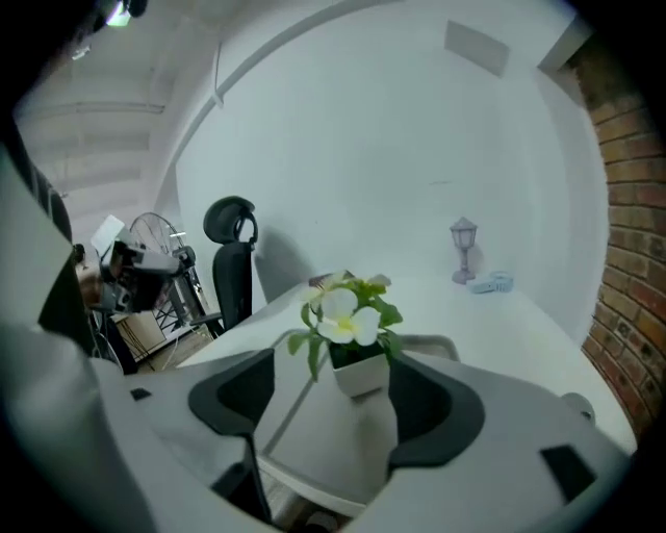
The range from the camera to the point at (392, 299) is 40.9 cm.
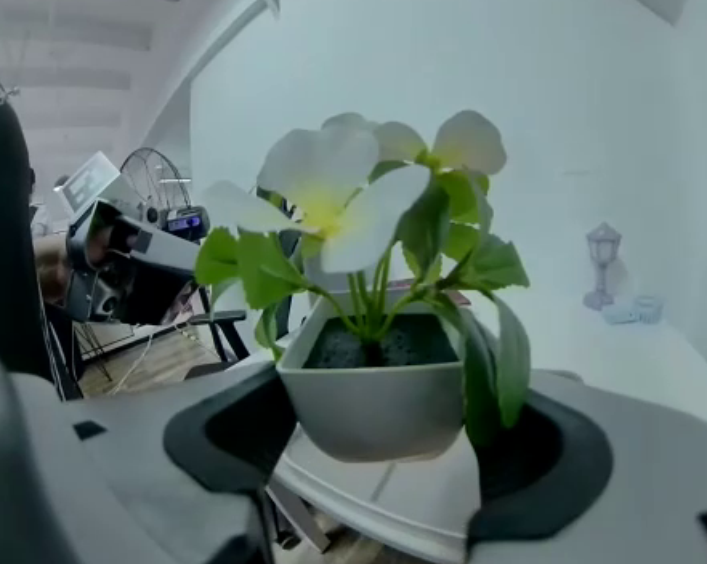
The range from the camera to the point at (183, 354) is 203.0 cm.
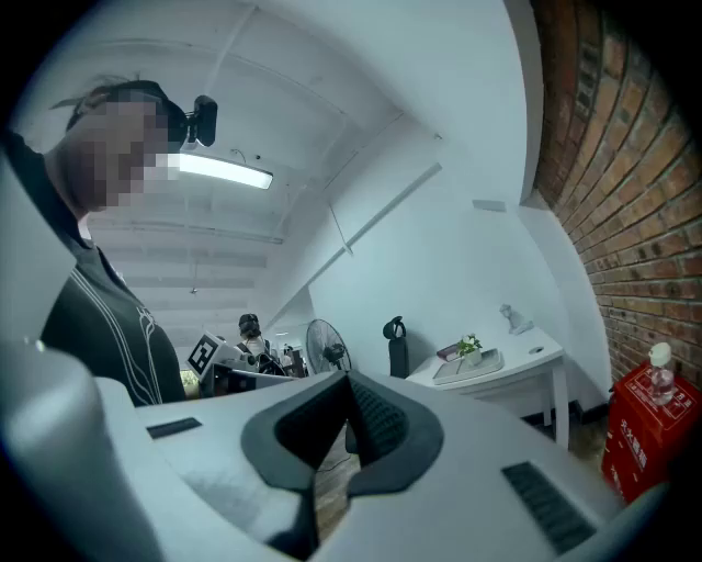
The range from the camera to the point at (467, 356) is 61.9 cm.
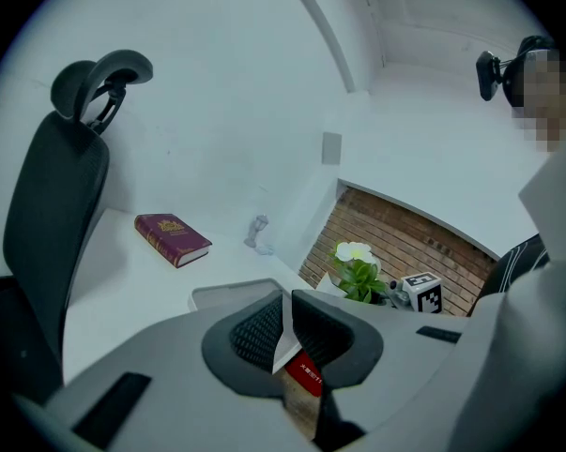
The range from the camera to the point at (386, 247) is 80.0 cm.
